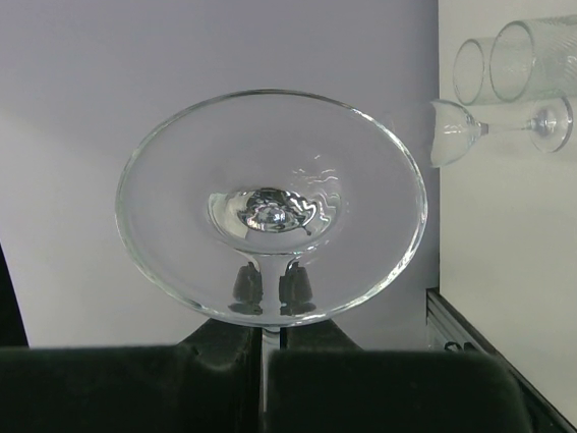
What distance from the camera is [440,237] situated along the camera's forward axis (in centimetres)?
87.4

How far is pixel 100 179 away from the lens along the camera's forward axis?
0.80 meters

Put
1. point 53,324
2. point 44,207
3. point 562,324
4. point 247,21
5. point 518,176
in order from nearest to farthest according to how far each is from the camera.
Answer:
point 562,324
point 518,176
point 247,21
point 44,207
point 53,324

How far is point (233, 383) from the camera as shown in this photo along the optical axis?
4.8 cm

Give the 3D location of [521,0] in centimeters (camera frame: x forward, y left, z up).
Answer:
(48.6, -29.0, 26.8)

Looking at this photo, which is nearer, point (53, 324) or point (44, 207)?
point (44, 207)

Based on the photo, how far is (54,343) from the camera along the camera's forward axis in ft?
2.90

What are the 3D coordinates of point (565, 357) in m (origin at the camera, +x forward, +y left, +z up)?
(0.475, -0.338, -0.171)

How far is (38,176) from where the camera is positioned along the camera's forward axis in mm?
791

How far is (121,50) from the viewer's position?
0.74 m

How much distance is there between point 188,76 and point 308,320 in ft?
2.51

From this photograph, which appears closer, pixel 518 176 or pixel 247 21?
pixel 518 176

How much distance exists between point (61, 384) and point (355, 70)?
2.703ft

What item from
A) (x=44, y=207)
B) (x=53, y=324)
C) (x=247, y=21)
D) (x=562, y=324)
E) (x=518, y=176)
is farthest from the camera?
(x=53, y=324)

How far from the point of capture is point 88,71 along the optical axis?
74.4cm

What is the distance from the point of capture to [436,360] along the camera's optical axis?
0.03 m

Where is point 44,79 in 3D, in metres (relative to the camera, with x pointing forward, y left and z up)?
(0.744, 0.455, 0.254)

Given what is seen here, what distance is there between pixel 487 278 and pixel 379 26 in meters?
0.51

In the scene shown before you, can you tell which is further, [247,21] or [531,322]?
[247,21]

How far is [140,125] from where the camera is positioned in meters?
0.78

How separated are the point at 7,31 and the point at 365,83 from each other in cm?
66.6

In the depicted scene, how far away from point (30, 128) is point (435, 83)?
2.615ft

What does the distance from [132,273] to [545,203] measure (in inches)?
30.06
